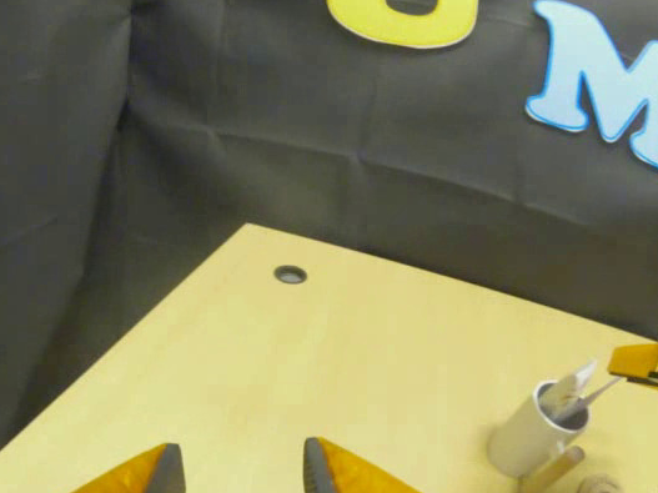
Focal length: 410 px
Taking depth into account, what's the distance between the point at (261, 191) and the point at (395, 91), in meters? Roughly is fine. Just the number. 0.39
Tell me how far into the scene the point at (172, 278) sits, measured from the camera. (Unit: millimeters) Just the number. 1050
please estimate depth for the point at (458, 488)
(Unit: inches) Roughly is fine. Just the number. 13
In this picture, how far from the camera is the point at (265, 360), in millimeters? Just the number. 480
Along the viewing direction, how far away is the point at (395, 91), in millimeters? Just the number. 740
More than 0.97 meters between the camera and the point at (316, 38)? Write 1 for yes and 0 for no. 0
